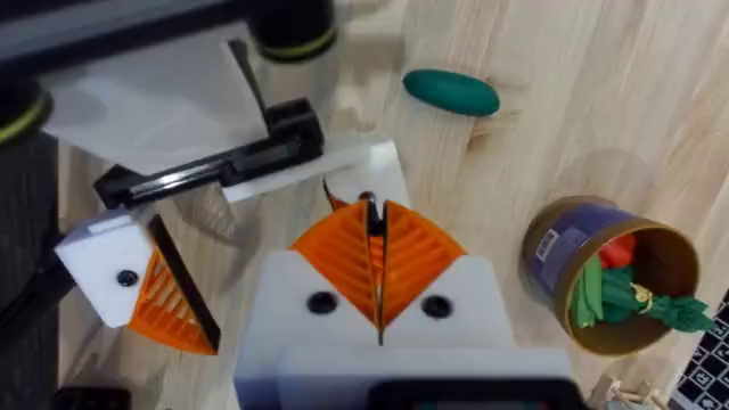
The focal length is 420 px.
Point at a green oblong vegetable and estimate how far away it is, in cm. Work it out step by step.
Location: (452, 91)
Opposite edges: (403, 77), (499, 104)
Size in the image = sqrt((499 - 403)^2 + (104 - 77)^2) = 100 px
True size: about 8.9 cm
Depth = focal length * true size / size in the image = 420 * 8.9 / 100 = 37.4 cm
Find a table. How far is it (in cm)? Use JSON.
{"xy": [638, 104], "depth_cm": 42.8}
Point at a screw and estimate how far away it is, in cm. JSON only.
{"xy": [373, 216], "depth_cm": 20.7}
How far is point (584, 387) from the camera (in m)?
0.554
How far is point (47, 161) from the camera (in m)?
1.117
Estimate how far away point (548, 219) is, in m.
0.433
